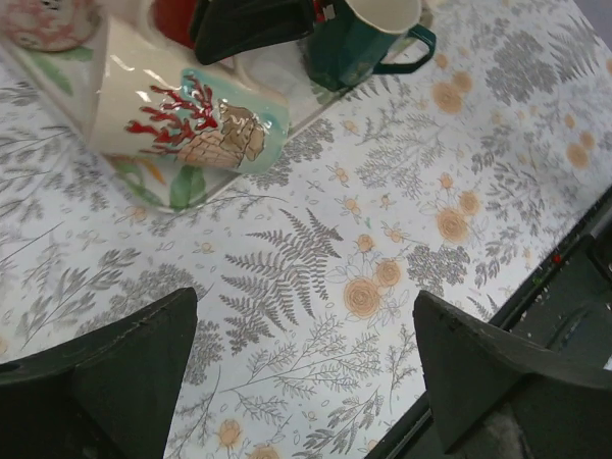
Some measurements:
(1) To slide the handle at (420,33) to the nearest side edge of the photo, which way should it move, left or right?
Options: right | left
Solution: right
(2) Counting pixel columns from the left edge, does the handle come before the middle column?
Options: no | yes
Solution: no
